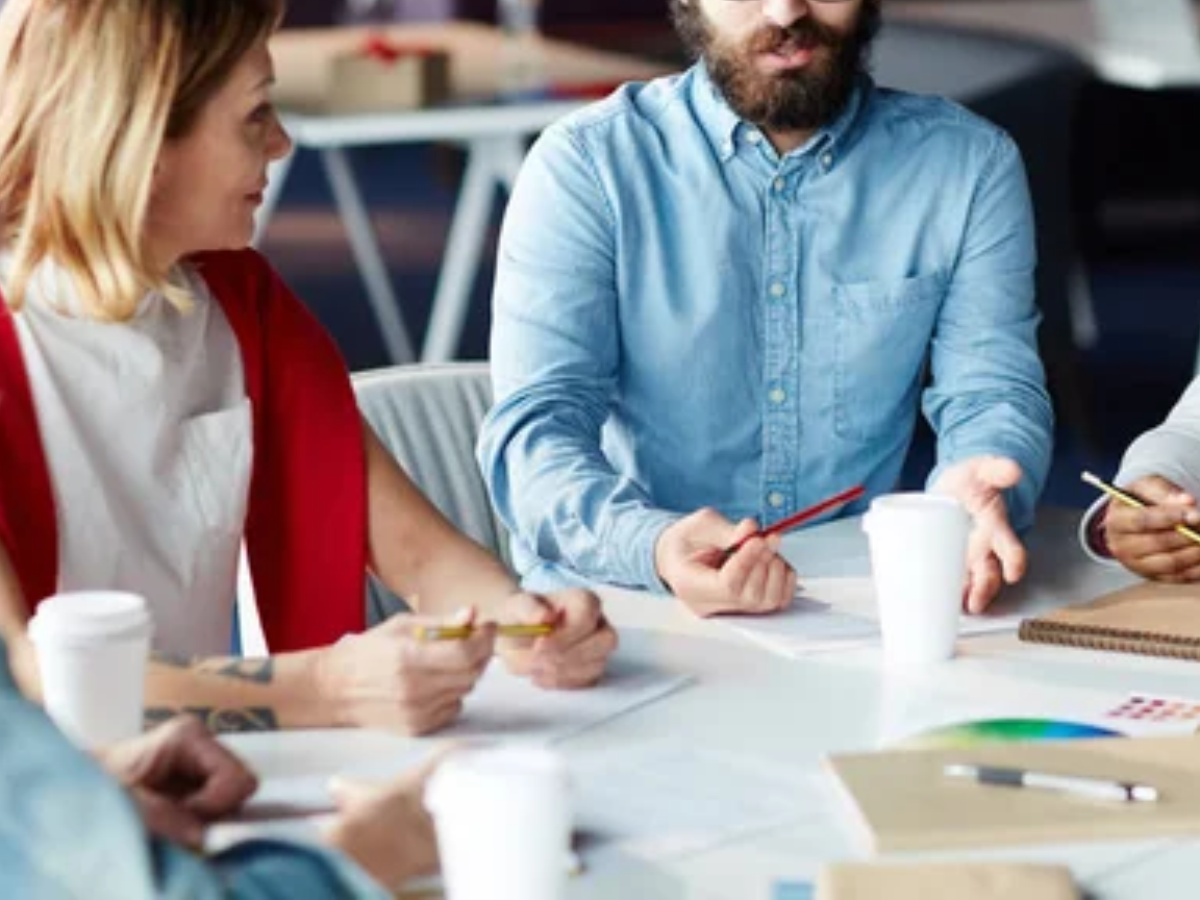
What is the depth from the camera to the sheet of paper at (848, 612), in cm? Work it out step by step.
Edges: (751, 641), (1024, 612)
Real size across the line of sight ≈ 18.8 cm
Size in pixels = sqrt((1024 - 751)^2 + (641 - 612)^2) = 275 px
Focal length ≈ 4160 px
Distance = focal length * real size / size in pixels = 4160 * 18.8 / 275 = 284.4 cm
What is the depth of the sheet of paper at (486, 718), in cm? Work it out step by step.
Edges: (254, 797), (690, 681)
Real size across the line of sight ≈ 28.3 cm
Size in pixels = sqrt((690 - 254)^2 + (797 - 681)^2) = 451 px
Distance = focal length * real size / size in pixels = 4160 * 28.3 / 451 = 261.0 cm
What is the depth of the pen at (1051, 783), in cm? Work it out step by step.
Edges: (944, 769), (1159, 796)
Real size across the line of sight ≈ 12.8 cm
Size in pixels = sqrt((1159 - 944)^2 + (796 - 769)^2) = 217 px
Distance = focal length * real size / size in pixels = 4160 * 12.8 / 217 = 245.4 cm
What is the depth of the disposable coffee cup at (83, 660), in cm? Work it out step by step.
Edges: (91, 590), (91, 749)
Real size across the line of sight ≈ 9.6 cm
Size in pixels = 749 - 590 = 159 px
Distance = focal length * real size / size in pixels = 4160 * 9.6 / 159 = 251.2 cm
